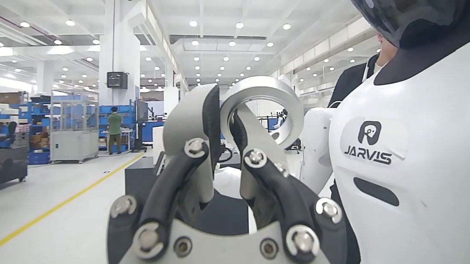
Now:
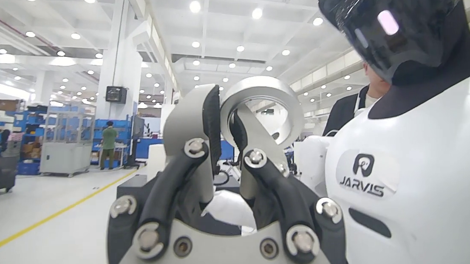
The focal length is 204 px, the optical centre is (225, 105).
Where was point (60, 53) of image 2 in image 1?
[56, 41]
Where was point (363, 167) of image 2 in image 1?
[369, 135]
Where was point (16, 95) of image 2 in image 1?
[19, 87]
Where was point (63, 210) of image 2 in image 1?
[77, 195]
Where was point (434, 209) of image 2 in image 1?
[445, 175]
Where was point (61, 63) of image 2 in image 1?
[59, 52]
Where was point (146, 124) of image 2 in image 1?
[150, 108]
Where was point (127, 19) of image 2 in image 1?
[121, 1]
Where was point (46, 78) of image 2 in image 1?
[46, 68]
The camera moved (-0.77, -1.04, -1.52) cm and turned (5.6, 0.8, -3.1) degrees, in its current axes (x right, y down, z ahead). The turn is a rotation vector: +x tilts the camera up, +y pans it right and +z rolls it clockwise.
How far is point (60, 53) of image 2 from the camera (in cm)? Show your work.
Match in image 1: (56, 41)
Lens distortion: too large to triangulate
Depth by eye ≈ 692.6 cm
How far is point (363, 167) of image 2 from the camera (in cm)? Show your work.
Match in image 1: (369, 135)
Lens distortion: small
Without the rotation = (369, 135) rotated by (-5.6, -0.8, 3.1) degrees = (365, 163)
Shift in y = 163 − 167 = -4 px, too small to triangulate
Depth by eye ≈ 26.6 cm
